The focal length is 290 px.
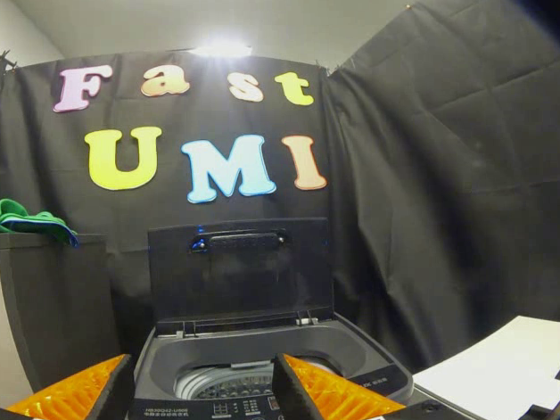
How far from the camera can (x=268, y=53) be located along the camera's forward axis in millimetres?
2643

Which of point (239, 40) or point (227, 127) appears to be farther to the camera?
point (239, 40)

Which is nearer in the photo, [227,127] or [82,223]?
[82,223]

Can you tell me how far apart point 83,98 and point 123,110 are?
0.699ft

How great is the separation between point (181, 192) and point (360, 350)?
90.4 cm

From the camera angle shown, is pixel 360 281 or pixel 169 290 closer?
pixel 169 290

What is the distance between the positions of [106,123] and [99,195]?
1.263ft

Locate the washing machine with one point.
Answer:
(254,410)

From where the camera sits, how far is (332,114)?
144.8cm

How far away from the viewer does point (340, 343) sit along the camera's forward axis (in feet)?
1.519

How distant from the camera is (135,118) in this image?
1.096m

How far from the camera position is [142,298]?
90.8 cm

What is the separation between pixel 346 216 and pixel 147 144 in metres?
0.921

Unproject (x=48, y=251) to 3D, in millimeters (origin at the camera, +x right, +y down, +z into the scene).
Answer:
(-263, 49, 256)

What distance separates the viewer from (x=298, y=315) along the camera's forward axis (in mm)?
544

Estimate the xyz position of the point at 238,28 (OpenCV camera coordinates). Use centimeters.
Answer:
(-23.5, -198.9, 223.7)

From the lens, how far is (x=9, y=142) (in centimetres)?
77.6

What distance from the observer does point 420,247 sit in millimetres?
1026
